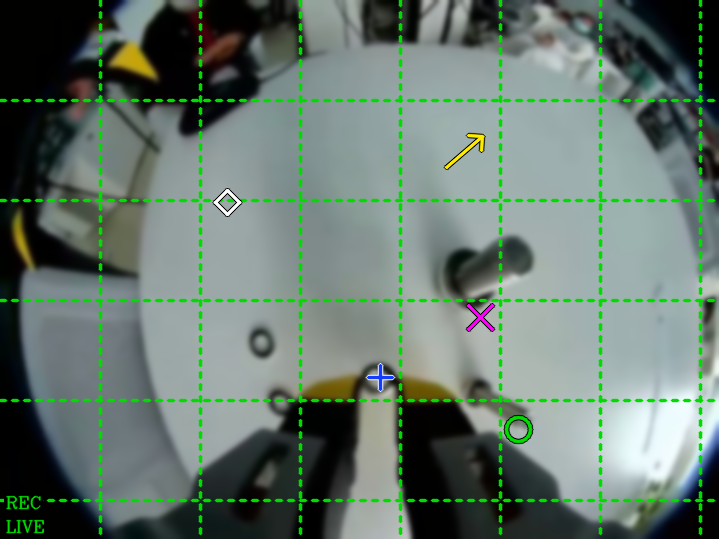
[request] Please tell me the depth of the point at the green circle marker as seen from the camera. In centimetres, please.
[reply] around 11.8 centimetres
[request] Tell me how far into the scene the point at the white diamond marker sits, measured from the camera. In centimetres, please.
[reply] around 16.0 centimetres
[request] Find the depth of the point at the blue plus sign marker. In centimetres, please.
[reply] around 12.2 centimetres
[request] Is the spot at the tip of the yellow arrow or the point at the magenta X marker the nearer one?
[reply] the point at the magenta X marker
